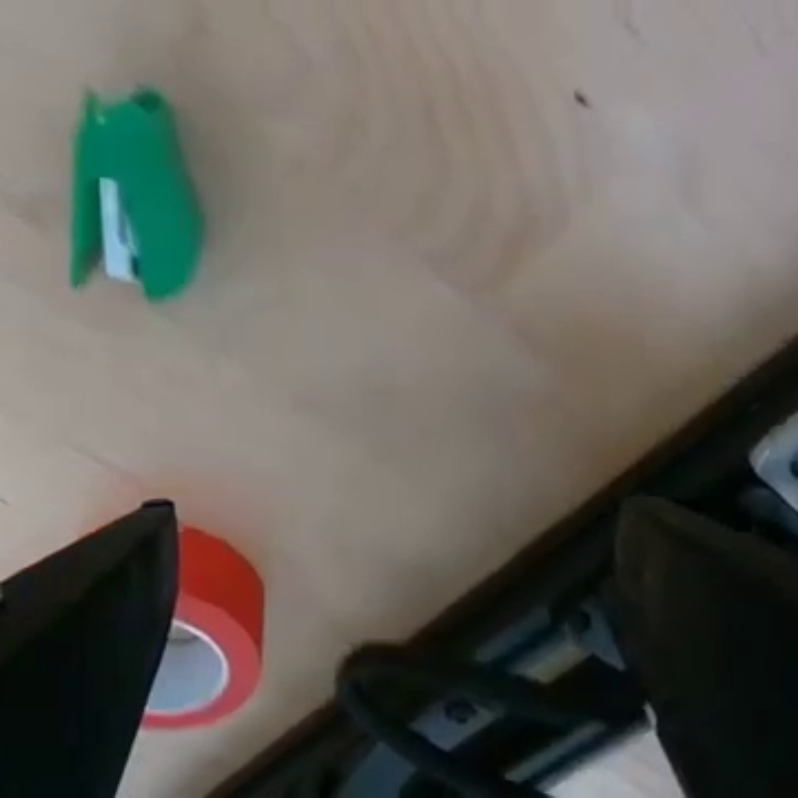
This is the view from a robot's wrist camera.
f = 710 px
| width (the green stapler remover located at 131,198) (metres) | 0.024 |
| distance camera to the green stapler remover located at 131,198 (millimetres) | 137 |
